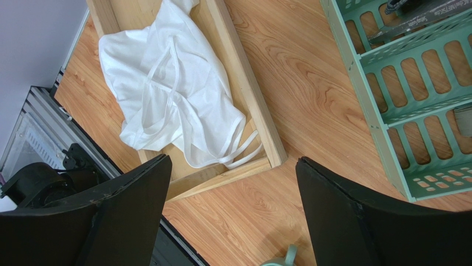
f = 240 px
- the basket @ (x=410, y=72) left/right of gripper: right
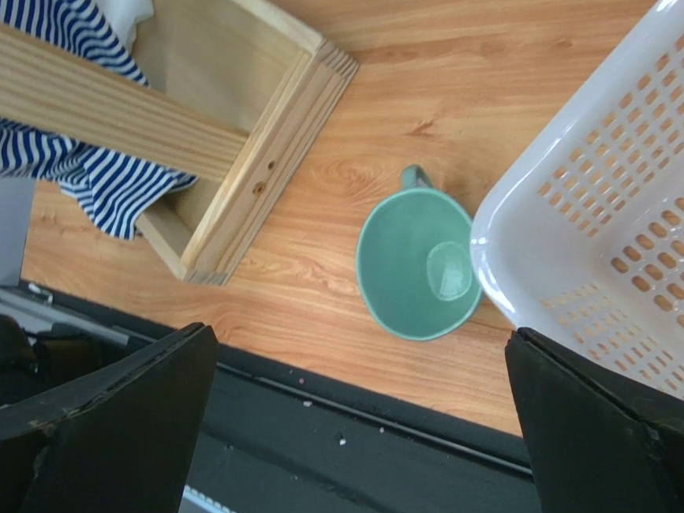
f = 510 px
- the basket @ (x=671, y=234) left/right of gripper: right
